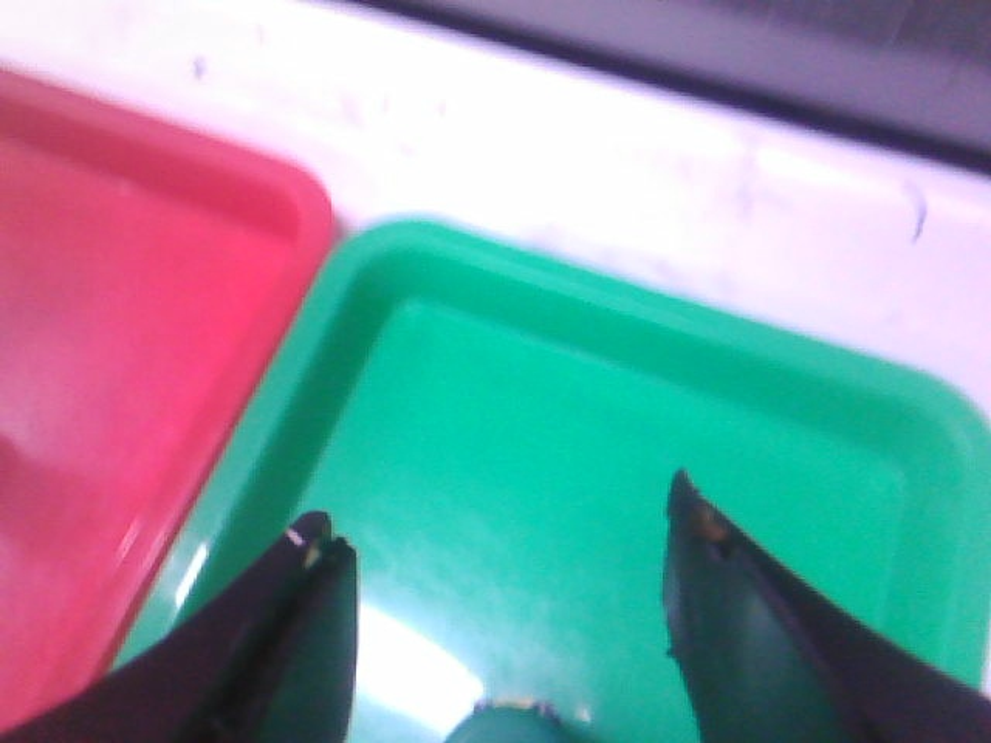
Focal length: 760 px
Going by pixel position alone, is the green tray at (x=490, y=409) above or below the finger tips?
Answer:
The green tray at (x=490, y=409) appears above the finger tips in the photo.
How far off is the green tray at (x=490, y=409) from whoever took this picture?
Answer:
I'd estimate 308 millimeters.
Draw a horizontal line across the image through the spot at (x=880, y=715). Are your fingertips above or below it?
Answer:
The fingertips appear above the spot at (x=880, y=715) in the image.
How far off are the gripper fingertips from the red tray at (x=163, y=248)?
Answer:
Distance is 291 millimeters.
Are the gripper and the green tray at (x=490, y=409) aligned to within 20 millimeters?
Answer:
no
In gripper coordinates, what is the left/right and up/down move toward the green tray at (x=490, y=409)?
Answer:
Shift 5 millimeters left and 58 millimeters down.
